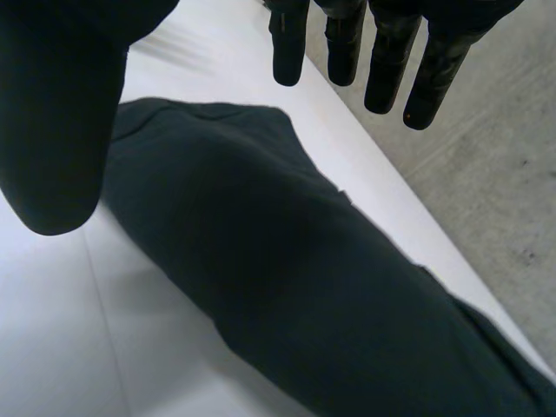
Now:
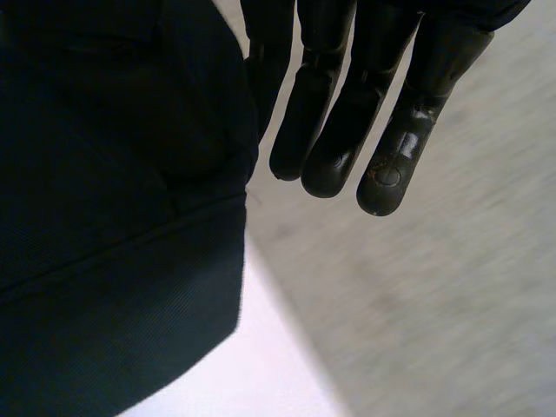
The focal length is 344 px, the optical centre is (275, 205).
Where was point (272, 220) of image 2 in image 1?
[510, 243]
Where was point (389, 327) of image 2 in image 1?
out of view
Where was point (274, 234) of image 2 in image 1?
[516, 260]
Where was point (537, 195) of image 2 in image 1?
out of view
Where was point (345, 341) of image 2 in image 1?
out of view
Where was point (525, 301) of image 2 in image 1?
out of view
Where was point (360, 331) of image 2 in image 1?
out of view
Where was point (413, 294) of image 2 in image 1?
out of view
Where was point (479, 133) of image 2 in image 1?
out of view
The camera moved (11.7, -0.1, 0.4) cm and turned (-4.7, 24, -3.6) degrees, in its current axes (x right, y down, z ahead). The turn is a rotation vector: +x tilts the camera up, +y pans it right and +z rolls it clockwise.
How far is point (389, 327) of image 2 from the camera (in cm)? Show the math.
Same point in image 1: out of view, so can't triangulate
Depth ≈ 54.7 cm
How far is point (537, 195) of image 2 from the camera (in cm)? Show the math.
Same point in image 1: out of view, so can't triangulate
Depth ≈ 47.3 cm
